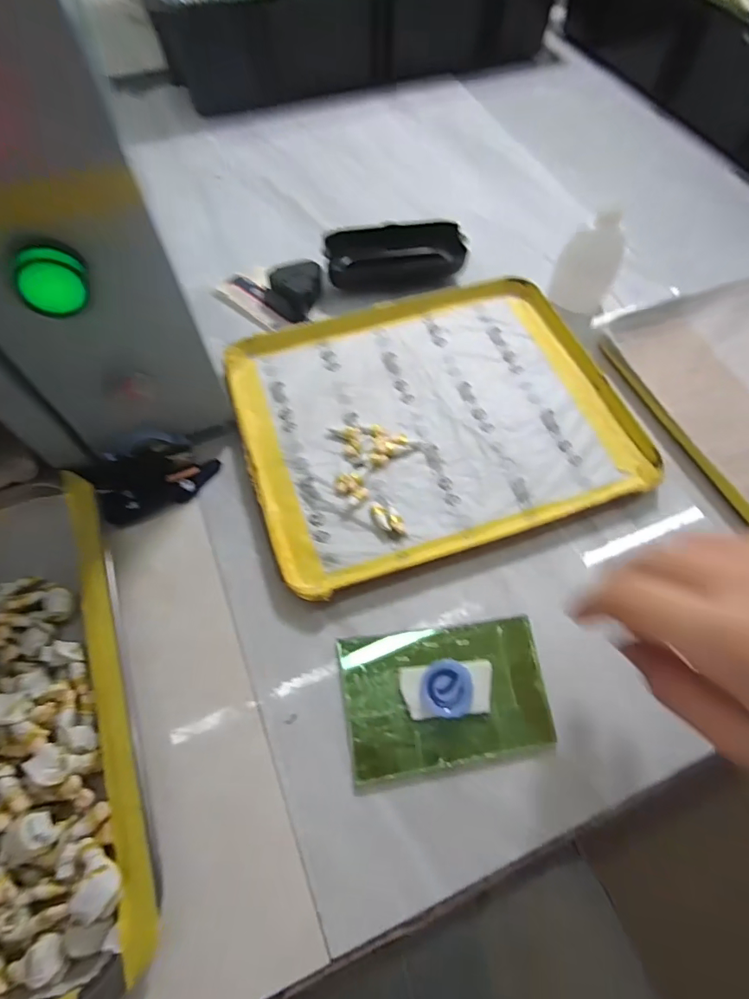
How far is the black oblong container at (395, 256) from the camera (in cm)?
39.8
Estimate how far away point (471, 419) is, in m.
0.326
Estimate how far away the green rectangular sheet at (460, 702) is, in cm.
25.2
